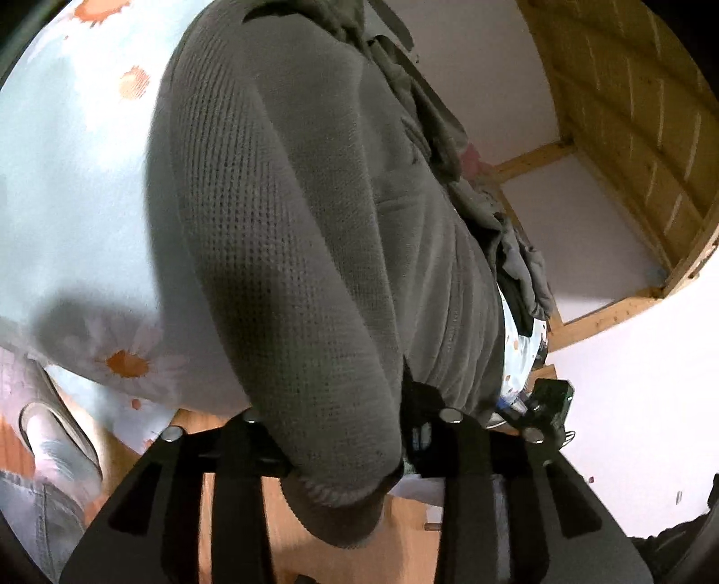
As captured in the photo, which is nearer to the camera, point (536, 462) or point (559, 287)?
point (536, 462)

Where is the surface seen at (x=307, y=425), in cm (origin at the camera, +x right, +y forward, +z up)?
(-1.4, 7.0, -3.4)

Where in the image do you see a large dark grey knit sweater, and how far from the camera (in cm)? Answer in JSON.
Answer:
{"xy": [292, 216], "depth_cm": 6.6}

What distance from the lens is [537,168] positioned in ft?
4.570

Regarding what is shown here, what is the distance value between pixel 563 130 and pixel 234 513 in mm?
2085

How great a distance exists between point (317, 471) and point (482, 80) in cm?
162.2

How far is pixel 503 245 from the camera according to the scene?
0.676m

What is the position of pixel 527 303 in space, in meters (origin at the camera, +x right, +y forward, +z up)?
(0.472, 0.674, -0.005)

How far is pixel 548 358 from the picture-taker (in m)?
1.083

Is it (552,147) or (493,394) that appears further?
(552,147)

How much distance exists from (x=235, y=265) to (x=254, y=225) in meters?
0.011

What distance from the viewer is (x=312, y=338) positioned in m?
0.069

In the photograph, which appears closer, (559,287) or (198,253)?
(198,253)

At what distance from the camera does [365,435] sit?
0.074m

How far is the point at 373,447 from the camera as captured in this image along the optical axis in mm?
75

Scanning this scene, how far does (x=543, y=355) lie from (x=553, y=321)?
27.1cm

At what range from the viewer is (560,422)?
0.284 metres

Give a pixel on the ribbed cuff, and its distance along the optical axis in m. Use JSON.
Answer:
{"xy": [342, 494], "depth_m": 0.074}

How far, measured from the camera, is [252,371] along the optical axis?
0.069m
